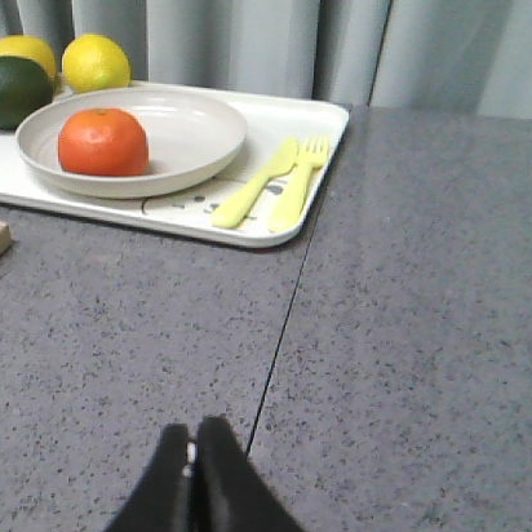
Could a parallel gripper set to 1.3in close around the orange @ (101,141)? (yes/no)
no
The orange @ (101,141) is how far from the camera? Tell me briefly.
Roughly 19in.
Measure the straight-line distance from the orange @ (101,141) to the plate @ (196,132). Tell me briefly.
6in or so.
